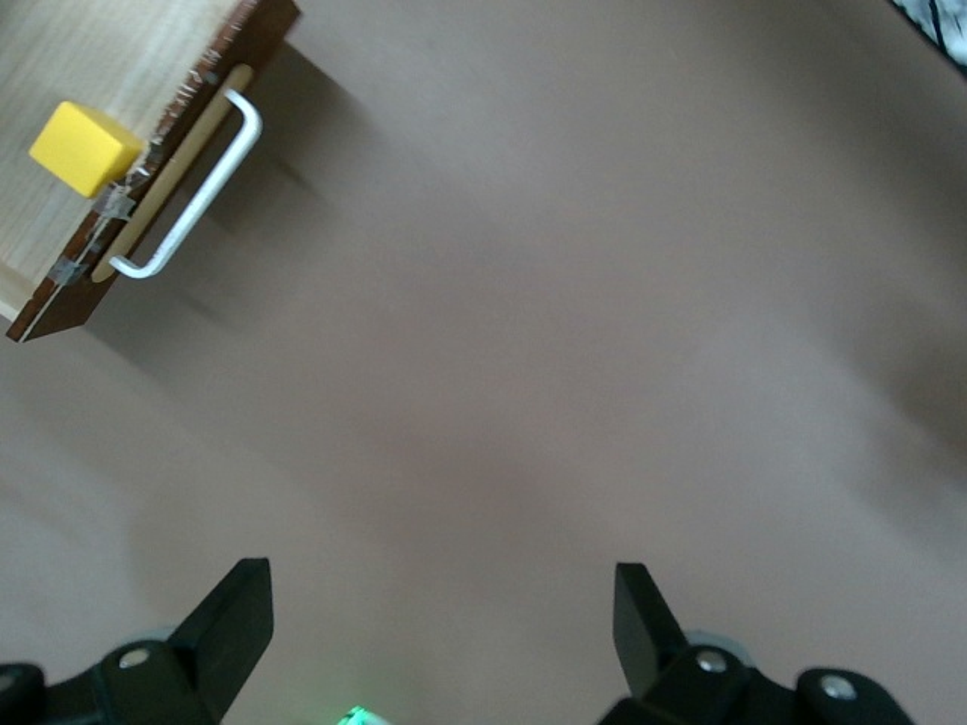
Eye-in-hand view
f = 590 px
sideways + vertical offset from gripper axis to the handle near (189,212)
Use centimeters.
left 21.5, then up 14.3

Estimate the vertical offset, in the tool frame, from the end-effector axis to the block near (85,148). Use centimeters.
up 18.4

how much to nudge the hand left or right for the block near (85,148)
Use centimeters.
left 27.4

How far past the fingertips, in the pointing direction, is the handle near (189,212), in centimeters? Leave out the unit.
30.2

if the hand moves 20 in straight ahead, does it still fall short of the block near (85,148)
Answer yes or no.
No.

